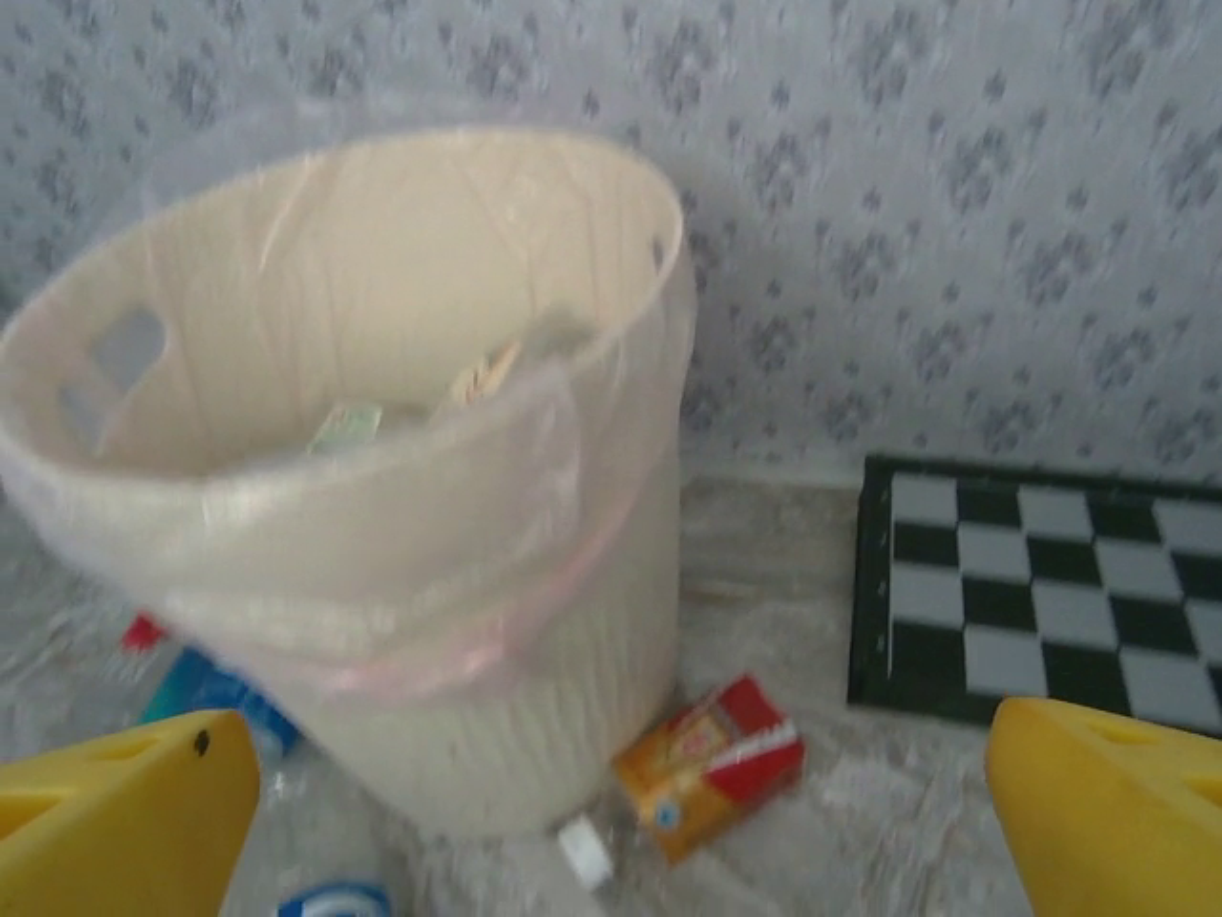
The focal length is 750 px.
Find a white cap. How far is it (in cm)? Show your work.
Location: (583, 849)
Edge pixels: (569, 824), (602, 882)
Size in pixels = sqrt((602 - 569)^2 + (882 - 824)^2) = 67 px
Real size ≈ 3.1 cm
Depth = focal length * real size / size in pixels = 750 * 3.1 / 67 = 34.7 cm
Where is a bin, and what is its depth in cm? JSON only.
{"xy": [447, 593], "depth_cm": 23.0}
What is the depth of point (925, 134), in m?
0.43
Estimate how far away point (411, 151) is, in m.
0.39
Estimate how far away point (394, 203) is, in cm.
40.2
